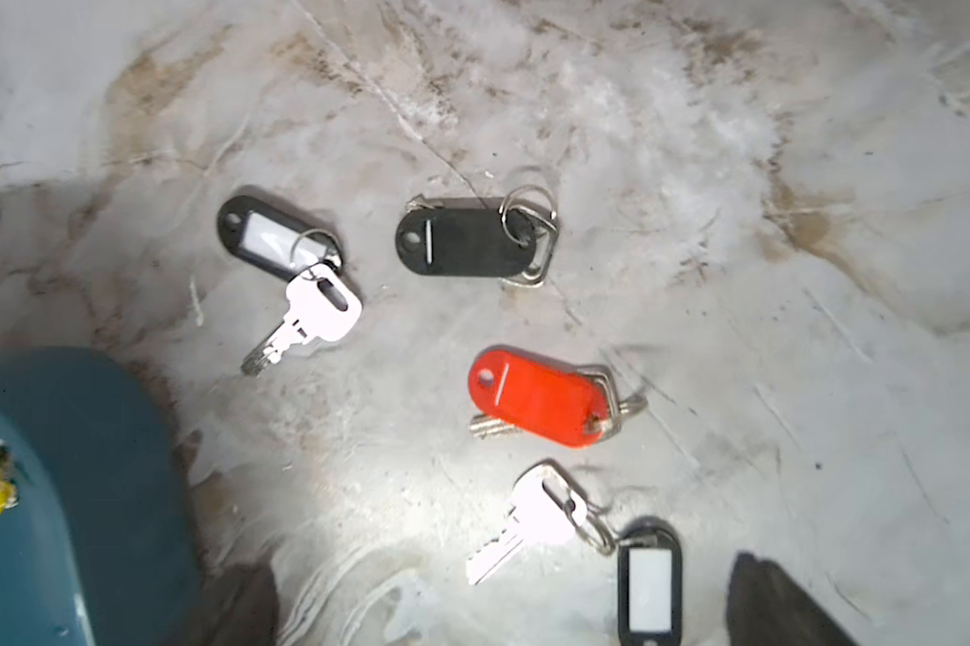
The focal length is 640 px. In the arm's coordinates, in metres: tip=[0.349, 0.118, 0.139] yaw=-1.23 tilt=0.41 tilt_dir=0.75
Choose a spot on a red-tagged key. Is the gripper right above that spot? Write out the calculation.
Red-tagged key: pixel (528, 393)
Spot straight below the gripper: (571, 353)
Error right in the image ≈ -0.014 m
Error up in the image ≈ -0.013 m
Image right, in the arm's axes = (cos(yaw), sin(yaw)) = (cos(-1.23), sin(-1.23)) = (0.334, -0.942)
Image up, in the arm's axes = (-sin(yaw), cos(yaw)) = (0.942, 0.334)
Move = error right * image right + error up * image up = -0.014 * (0.334, -0.942) + (-0.013) * (0.942, 0.334) = (-0.017, 0.009) m
New position = tip + move = (0.349, 0.118) + (-0.017, 0.009) = (0.332, 0.127) m
Distance to move = sqrt((-0.017)^2 + 0.009^2) = 0.019 m
Lined up (within 0.02 m)? 0.019 < 0.02, so yes
